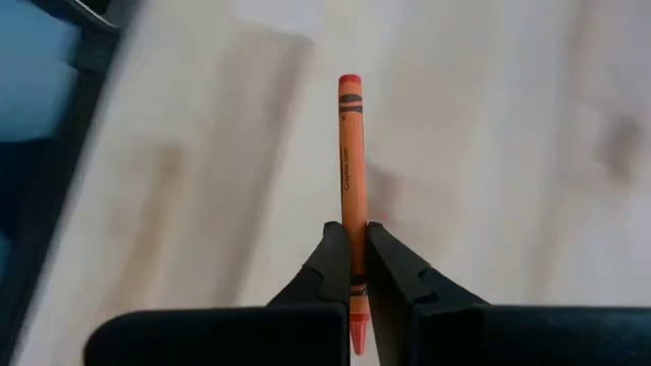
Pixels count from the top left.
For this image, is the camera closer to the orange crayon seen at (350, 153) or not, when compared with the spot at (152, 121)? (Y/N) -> Y
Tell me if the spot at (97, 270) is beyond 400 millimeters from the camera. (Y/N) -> N
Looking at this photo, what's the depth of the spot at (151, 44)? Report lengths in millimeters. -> 167 millimeters
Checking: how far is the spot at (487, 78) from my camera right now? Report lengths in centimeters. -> 16 centimeters
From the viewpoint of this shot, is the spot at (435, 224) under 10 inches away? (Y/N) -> Y
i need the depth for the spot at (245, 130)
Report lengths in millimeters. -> 160 millimeters
